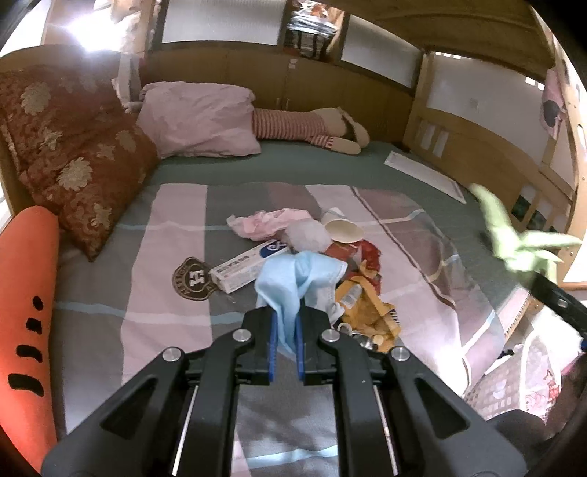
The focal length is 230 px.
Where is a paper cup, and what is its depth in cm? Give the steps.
Location: (343, 230)
Edges: (324, 214), (356, 241)
Span in pixels = √((356 - 324)² + (241 - 214)²) = 42 px
Real span ≈ 8.2 cm
Depth = focal length × real span / span in pixels = 230 × 8.2 / 42 = 44.9 cm
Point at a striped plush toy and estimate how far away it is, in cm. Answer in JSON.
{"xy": [329, 128], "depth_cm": 101.9}
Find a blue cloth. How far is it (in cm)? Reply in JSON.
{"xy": [288, 277], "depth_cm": 9.9}
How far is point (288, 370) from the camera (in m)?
0.241
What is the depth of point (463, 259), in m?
0.491
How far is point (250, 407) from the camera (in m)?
0.197
